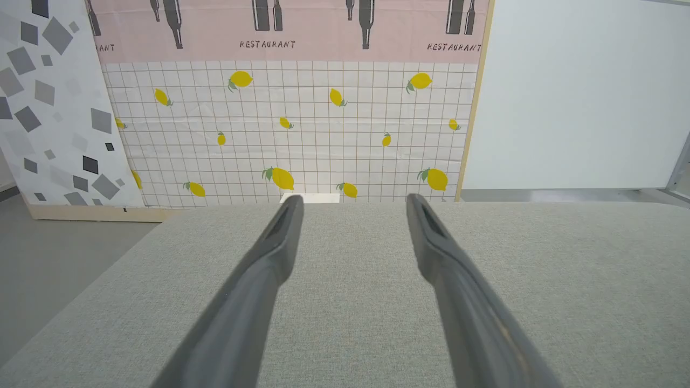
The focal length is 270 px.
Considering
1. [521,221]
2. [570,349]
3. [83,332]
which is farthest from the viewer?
[521,221]

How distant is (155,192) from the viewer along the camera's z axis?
101.7 cm

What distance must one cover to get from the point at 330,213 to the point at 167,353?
0.917 ft

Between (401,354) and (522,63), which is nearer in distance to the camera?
(401,354)

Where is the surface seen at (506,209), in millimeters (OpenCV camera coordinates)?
(289, 45, 467)

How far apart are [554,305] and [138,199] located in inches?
51.02

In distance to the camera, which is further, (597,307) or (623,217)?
(623,217)

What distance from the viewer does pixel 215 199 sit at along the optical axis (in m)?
1.03

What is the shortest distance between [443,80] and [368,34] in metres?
0.28

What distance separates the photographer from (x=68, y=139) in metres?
0.92

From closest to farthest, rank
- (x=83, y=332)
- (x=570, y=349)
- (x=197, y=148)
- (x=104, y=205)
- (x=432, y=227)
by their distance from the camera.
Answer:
(x=432, y=227)
(x=570, y=349)
(x=83, y=332)
(x=197, y=148)
(x=104, y=205)

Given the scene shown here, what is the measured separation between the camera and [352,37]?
0.80m

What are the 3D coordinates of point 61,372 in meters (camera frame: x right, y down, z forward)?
(-0.253, 0.169, 0.214)

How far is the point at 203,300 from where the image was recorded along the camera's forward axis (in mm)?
281

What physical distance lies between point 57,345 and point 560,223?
0.66 metres

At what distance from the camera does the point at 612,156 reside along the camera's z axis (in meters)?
1.13

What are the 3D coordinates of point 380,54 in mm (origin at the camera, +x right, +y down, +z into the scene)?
(111, -406, 818)

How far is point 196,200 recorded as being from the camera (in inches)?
40.36

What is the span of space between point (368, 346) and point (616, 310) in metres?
0.26

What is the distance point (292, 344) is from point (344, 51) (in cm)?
80.5

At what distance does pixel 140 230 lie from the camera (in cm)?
103.4

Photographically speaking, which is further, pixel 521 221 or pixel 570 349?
pixel 521 221

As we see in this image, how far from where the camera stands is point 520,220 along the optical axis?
0.42m
